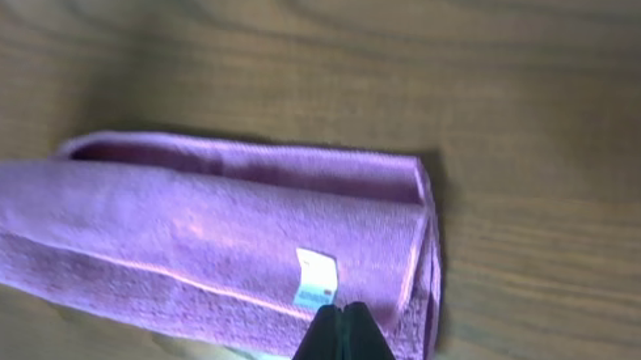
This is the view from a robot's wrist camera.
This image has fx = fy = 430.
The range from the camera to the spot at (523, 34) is 228 mm.
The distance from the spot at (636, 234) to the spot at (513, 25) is 126 mm.
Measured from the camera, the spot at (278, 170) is 265 mm away.
